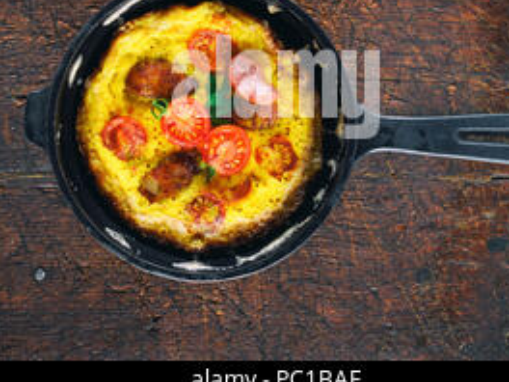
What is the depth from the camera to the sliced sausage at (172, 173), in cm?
61.1
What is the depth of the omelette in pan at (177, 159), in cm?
61.3
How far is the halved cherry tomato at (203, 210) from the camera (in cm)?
61.5
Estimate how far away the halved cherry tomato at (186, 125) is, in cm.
59.9
